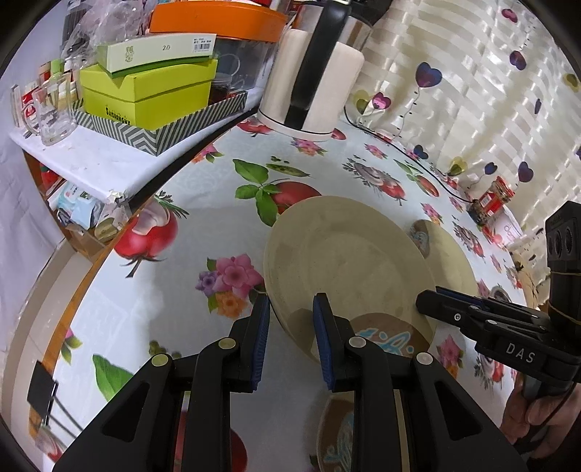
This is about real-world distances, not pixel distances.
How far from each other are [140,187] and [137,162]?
4.0 cm

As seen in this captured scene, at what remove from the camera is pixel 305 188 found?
0.261 m

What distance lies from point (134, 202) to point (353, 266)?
0.792 ft

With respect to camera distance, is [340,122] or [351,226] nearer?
[351,226]

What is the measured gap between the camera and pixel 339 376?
0.065 metres

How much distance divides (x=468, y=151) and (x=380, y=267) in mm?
551

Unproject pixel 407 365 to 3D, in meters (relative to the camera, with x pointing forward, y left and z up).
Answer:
(0.067, -0.045, -0.046)

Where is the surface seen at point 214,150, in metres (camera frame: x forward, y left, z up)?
(0.254, 0.095, 0.118)

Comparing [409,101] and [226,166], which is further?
[409,101]

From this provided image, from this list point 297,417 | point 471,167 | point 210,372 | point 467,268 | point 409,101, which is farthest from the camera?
point 471,167

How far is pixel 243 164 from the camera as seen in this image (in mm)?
255

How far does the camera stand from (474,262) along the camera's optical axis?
30.6 centimetres

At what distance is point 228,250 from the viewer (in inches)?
7.25

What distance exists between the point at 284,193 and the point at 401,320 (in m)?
0.175

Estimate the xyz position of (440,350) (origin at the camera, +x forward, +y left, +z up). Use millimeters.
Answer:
(182, -164, -115)

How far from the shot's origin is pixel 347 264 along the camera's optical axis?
16.5cm

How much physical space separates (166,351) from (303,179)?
235 mm

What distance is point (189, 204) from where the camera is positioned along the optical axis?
0.654 ft

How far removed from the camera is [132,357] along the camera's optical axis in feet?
0.367

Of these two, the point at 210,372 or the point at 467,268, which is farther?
the point at 467,268

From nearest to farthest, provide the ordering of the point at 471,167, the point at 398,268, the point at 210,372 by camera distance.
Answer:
the point at 210,372 < the point at 398,268 < the point at 471,167

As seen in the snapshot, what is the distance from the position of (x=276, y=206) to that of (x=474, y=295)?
0.963 ft

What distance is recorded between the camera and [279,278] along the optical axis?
0.131 metres
